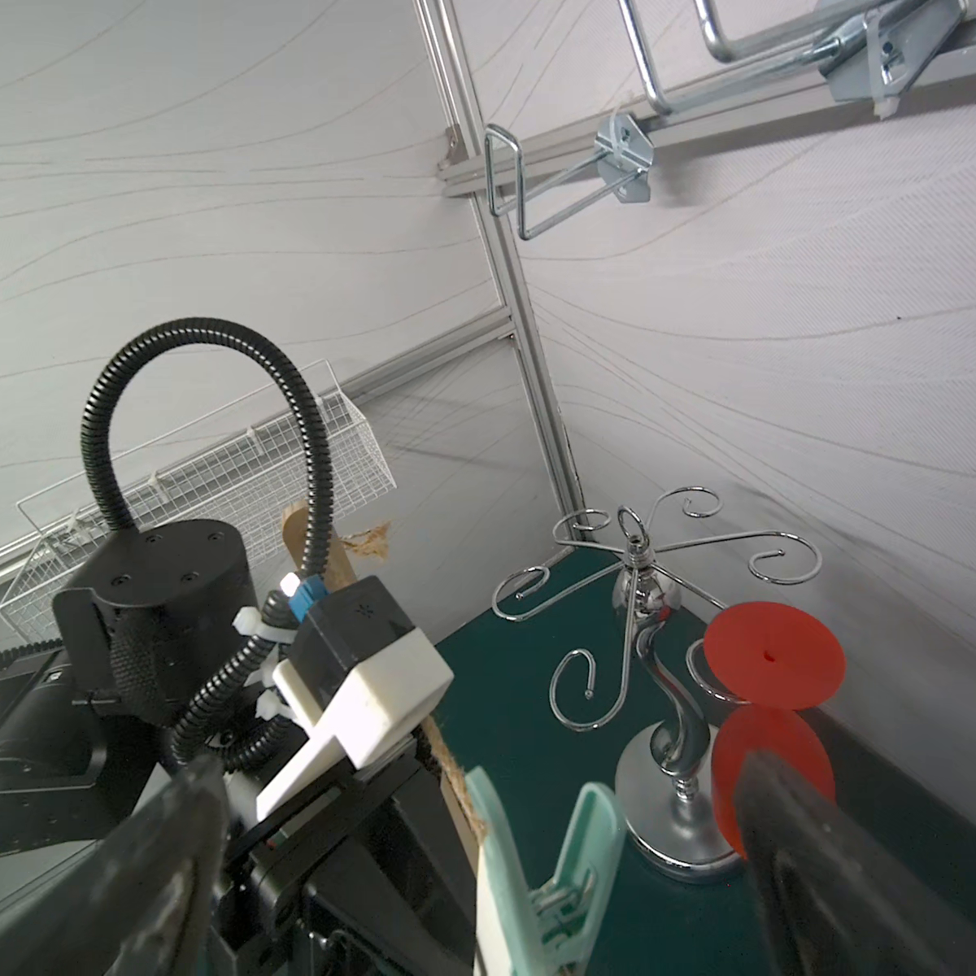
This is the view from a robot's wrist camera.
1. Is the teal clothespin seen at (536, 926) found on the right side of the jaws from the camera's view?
Yep
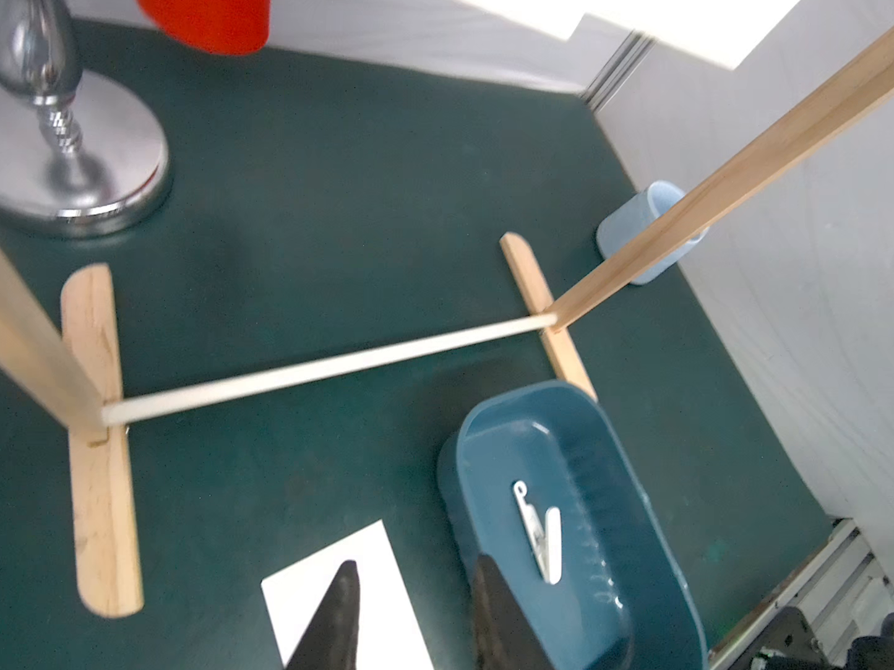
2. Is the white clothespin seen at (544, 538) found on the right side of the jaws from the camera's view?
Yep
